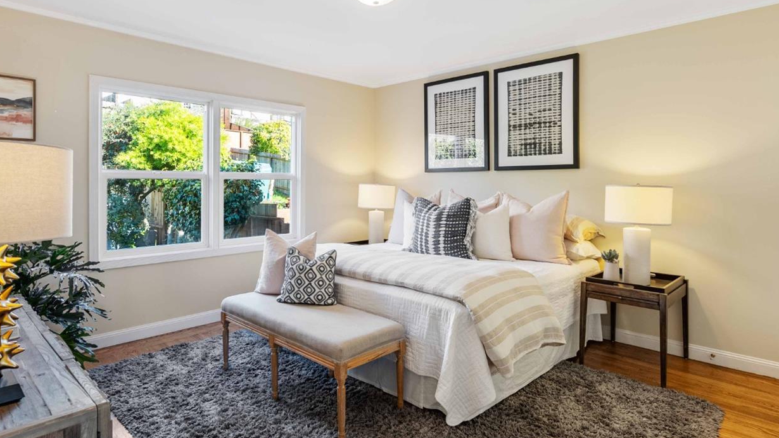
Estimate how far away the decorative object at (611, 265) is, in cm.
292.3
